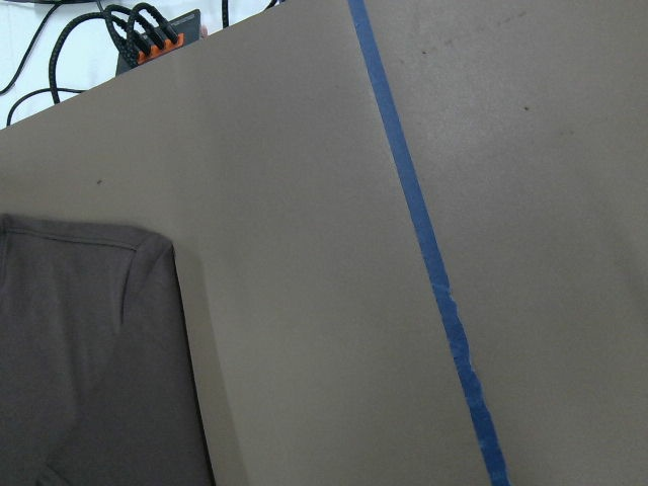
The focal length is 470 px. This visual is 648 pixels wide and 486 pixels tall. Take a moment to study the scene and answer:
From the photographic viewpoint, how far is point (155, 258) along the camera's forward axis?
31.9 centimetres

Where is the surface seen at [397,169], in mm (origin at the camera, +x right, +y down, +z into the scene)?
(44, -44, 288)

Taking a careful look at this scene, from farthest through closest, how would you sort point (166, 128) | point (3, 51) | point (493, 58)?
point (3, 51), point (166, 128), point (493, 58)

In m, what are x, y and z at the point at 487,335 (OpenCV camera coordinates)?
(0.089, 0.052, 0.257)

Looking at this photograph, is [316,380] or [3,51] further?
[3,51]

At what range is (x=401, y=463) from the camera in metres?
0.26

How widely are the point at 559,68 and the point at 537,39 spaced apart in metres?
0.02

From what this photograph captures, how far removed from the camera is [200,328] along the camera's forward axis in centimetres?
30.5

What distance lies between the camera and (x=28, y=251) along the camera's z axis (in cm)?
35.1

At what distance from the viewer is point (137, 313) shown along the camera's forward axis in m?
0.31

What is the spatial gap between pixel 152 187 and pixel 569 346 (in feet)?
0.93

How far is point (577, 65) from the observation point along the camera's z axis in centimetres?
27.1

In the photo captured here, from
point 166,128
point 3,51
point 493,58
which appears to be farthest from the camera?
point 3,51

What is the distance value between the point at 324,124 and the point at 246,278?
0.11 m

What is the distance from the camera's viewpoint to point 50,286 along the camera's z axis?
341 millimetres

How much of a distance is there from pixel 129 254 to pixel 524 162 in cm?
26.4

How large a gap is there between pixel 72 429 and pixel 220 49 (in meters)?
0.28

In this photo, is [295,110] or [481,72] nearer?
[481,72]

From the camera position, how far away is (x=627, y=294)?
242 millimetres

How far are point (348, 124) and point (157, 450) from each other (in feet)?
0.79

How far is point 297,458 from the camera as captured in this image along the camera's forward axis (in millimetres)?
272

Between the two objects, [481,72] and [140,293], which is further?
[140,293]

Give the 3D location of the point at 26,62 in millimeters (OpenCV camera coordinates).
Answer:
(-344, -207, 538)
